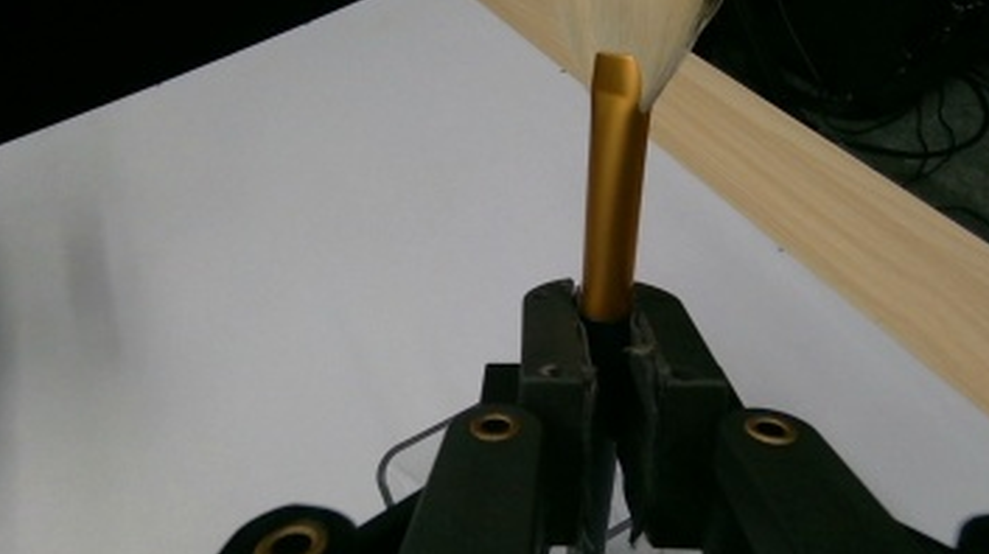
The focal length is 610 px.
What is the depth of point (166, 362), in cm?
31.2
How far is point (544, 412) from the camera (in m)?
0.076
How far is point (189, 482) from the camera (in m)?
0.269
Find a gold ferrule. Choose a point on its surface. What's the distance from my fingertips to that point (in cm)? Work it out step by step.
Where the fingertips would meet: pixel (582, 320), depth ≈ 11.2 cm
Gold ferrule: pixel (620, 130), depth ≈ 8.2 cm
Ahead = object depth − fingertip depth = 8.2 − 11.2 = -3.0 cm
Right of the fingertips ≈ 0.3 cm
Down from the fingertips ≈ -2.7 cm
Straight-line distance = √(ahead² + right² + down²) = √((-3.0)² + 0.3² + (-2.7)²) = 4.0 cm
